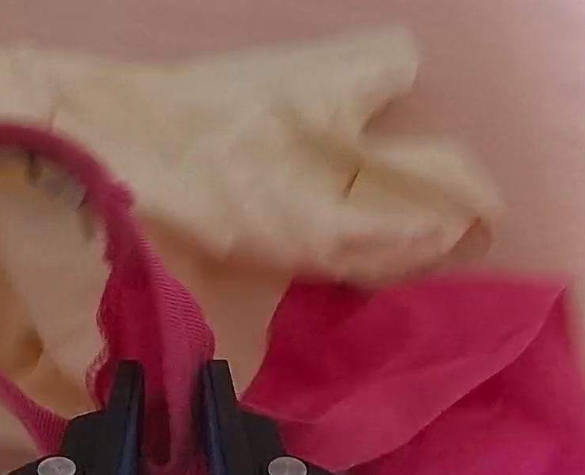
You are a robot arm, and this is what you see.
Looking at point (443, 121) and point (494, 254), the camera sits closer to point (494, 254).
Out of point (379, 126) and point (255, 245), closest to the camera is point (255, 245).
The estimated distance from point (494, 254) to point (379, 126) is 11.0 cm.
The distance from point (409, 230) to point (255, 245) is 8.0 cm.
Ranking point (409, 230) and point (267, 457) by depth, the farther comes out as point (409, 230).
Relative to the camera, point (438, 293) sits at a depth of 22.0 cm.
The vector from point (443, 121) to point (438, 293) has a length of 15.5 cm.
